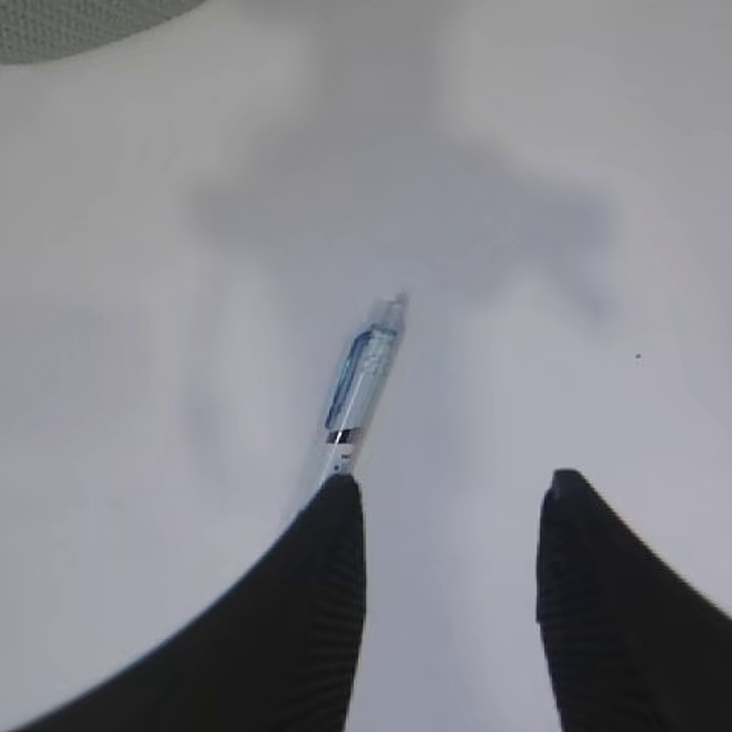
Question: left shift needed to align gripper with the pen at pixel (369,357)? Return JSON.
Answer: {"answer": true}

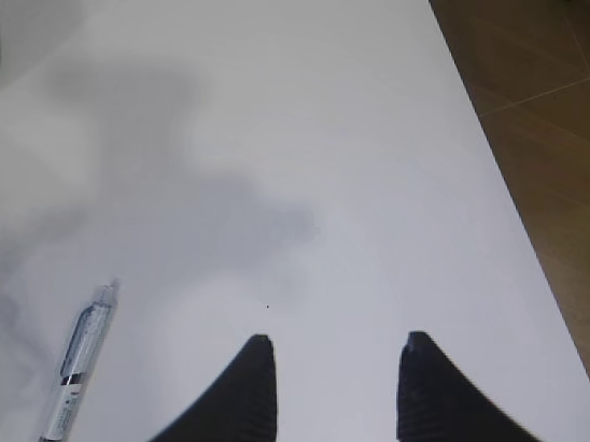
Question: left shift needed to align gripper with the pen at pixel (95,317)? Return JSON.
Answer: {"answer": true}

